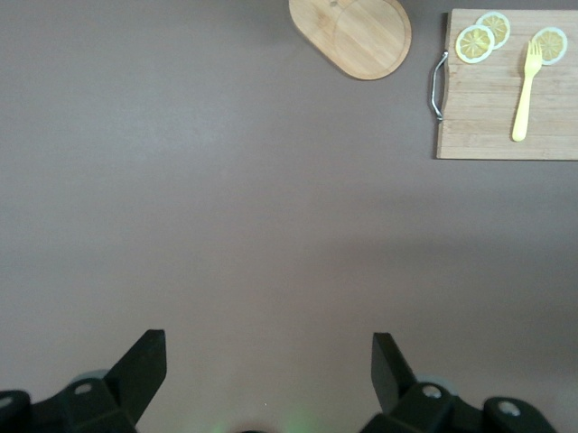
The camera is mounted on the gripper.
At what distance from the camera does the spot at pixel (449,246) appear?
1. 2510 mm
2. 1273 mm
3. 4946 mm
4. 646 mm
4

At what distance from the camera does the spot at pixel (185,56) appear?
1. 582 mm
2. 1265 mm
1

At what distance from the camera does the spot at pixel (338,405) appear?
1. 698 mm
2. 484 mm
1

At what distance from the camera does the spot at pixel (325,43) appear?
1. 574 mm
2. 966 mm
1

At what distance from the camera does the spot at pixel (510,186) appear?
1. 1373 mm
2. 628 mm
2

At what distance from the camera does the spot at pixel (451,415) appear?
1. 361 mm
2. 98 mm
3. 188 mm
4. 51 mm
2

